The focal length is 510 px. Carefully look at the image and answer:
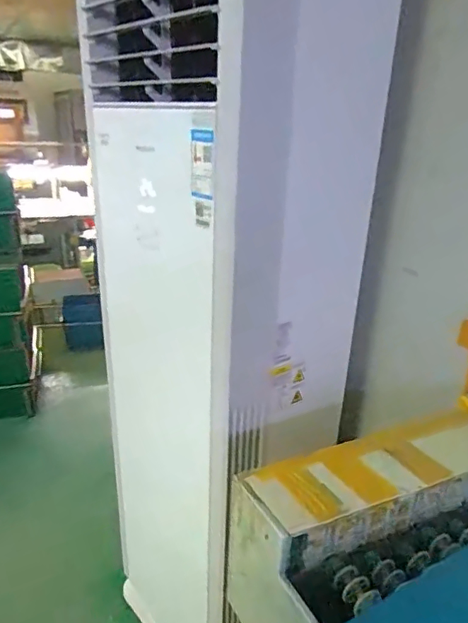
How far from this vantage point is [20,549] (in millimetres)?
1860

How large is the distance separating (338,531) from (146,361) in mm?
1082

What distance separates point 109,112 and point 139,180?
0.185m

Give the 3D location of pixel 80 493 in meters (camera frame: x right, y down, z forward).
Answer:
(-0.660, 0.798, 2.148)

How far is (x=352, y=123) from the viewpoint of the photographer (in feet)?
3.593

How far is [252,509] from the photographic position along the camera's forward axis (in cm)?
70.8

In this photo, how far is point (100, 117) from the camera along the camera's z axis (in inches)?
47.91

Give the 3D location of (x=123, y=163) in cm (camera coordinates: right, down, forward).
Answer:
(-23.8, -31.2, 116.9)

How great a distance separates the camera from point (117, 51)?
1.129m

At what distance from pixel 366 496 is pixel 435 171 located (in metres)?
0.690

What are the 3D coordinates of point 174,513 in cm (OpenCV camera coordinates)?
(-20.3, 71.0, 171.3)

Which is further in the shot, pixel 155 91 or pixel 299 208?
pixel 299 208

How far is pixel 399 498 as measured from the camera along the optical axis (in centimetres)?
72.0

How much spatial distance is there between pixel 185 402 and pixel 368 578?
111.7 centimetres

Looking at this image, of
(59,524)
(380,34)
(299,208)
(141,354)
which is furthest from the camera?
(59,524)

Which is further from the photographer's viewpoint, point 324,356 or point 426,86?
point 324,356

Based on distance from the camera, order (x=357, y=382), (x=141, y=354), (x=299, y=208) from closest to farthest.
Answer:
(x=299, y=208), (x=357, y=382), (x=141, y=354)

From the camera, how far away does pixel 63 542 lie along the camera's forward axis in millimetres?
1894

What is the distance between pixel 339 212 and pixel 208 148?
0.382 m

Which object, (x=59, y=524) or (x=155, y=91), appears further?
(x=59, y=524)

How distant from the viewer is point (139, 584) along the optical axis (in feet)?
5.481

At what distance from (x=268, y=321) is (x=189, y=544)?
104.5 centimetres

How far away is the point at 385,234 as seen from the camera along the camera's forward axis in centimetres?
116.1
